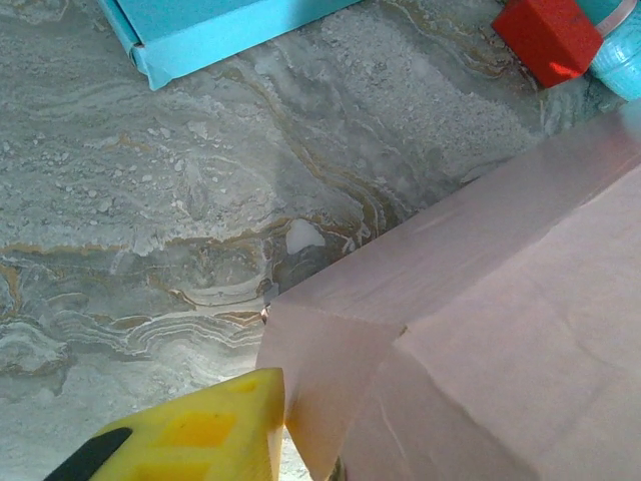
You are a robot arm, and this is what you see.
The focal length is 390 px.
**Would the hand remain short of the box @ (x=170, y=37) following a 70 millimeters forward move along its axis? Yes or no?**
Yes

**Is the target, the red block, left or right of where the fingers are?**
right

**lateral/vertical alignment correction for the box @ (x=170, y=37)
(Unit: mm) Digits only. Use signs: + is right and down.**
(-67, -78)

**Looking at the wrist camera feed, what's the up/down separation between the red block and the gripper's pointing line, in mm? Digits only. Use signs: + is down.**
-83

